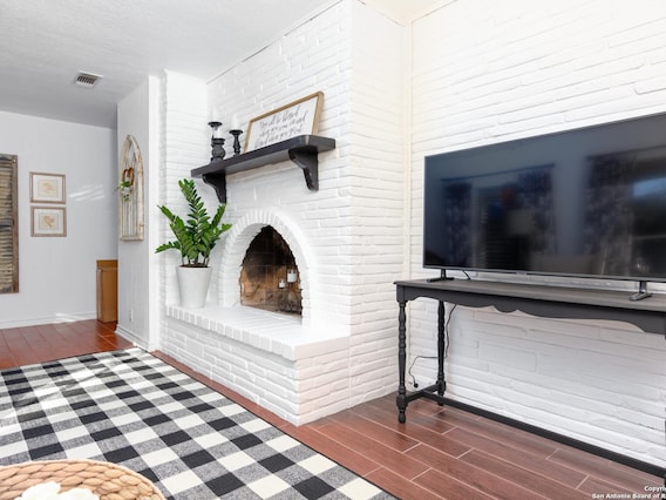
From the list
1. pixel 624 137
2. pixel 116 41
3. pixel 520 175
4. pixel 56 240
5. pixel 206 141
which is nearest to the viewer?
pixel 624 137

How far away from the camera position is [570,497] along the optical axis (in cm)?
169

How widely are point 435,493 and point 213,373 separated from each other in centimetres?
182

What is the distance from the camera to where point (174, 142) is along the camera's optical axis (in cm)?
381

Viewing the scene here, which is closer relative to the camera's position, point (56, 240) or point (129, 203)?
point (129, 203)

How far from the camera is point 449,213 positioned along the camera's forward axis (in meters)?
2.33

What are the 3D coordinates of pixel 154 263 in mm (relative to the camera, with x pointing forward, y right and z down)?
(3871, -1629, 123)

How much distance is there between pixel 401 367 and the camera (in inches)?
91.8

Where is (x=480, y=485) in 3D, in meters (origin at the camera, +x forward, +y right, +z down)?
(1.76, 0.59, 0.95)

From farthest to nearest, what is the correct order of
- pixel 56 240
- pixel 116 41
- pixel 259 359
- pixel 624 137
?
pixel 56 240 → pixel 116 41 → pixel 259 359 → pixel 624 137

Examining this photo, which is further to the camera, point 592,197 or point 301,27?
point 301,27

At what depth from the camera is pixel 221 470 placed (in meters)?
1.83

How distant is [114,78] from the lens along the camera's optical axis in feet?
12.6

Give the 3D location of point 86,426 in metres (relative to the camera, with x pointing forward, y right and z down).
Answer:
(2.22, -1.30, 0.93)

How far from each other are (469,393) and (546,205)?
1.20 metres

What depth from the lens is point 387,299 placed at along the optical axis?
281 centimetres

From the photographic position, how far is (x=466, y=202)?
2.26m

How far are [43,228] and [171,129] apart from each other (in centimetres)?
251

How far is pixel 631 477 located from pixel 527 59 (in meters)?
2.00

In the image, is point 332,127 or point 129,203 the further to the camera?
point 129,203

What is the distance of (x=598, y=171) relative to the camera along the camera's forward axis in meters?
1.80

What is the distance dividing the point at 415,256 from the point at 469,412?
98 cm

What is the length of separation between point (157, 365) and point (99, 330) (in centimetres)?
175
